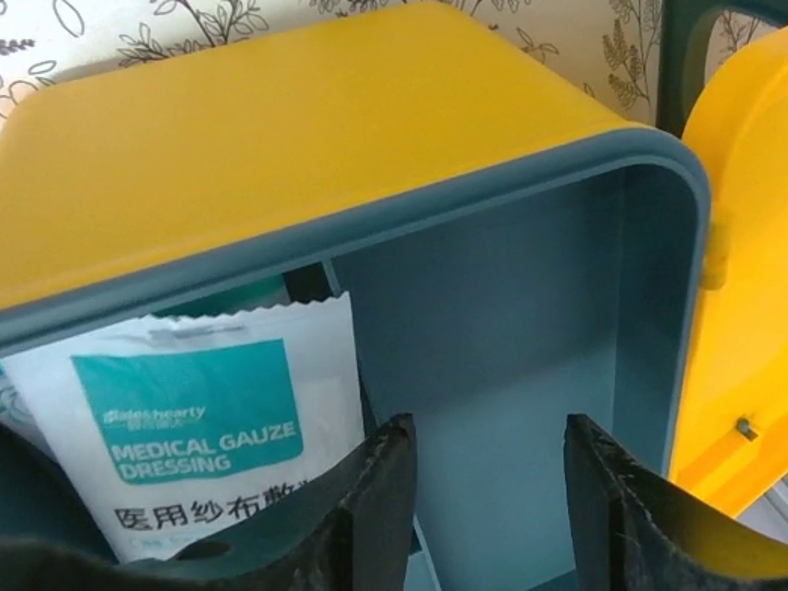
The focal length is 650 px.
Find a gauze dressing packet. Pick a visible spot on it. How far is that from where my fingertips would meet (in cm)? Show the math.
Where the fingertips would meet: at (489, 424), depth: about 14.9 cm
Gauze dressing packet: at (195, 428), depth: about 12.6 cm
Forward = object depth - fingertip depth = 12.6 - 14.9 = -2.3 cm
Right of the fingertips: about -5.7 cm
Down from the fingertips: about -0.2 cm
Straight-line distance = sqrt(forward^2 + right^2 + down^2) = sqrt((-2.3)^2 + (-5.7)^2 + (-0.2)^2) = 6.1 cm
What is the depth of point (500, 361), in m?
0.177
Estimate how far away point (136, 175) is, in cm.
13.0
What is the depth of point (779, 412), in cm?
32.6
